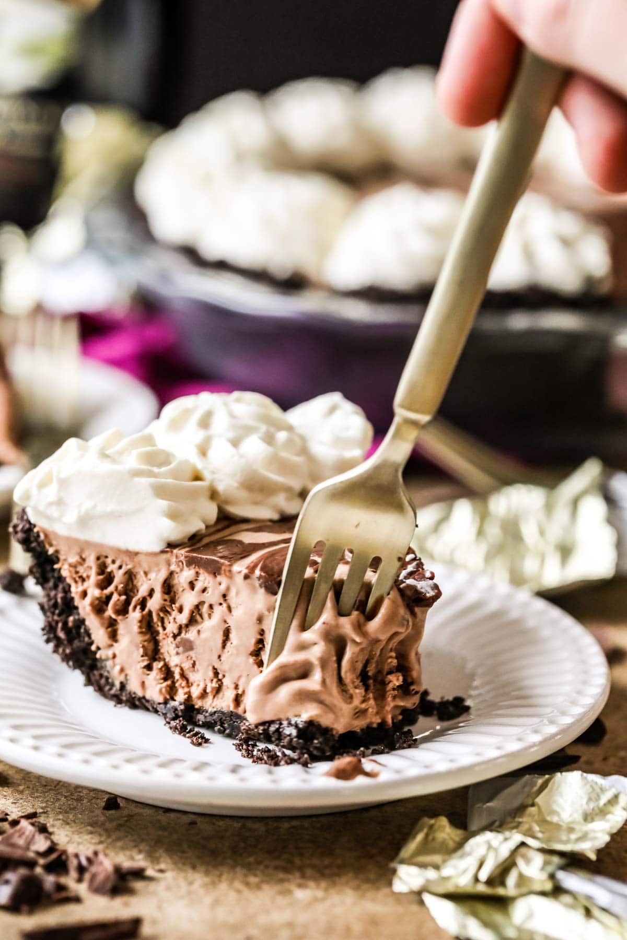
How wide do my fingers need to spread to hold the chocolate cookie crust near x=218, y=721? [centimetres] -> 9.1 cm
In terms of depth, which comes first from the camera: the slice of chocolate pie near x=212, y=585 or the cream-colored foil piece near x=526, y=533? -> the slice of chocolate pie
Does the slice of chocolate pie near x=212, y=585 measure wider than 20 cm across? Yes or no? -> no
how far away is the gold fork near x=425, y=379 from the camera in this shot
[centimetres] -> 39.9 cm
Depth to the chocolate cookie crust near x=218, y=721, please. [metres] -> 0.407 m
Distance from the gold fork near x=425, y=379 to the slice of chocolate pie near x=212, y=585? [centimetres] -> 6.8 cm
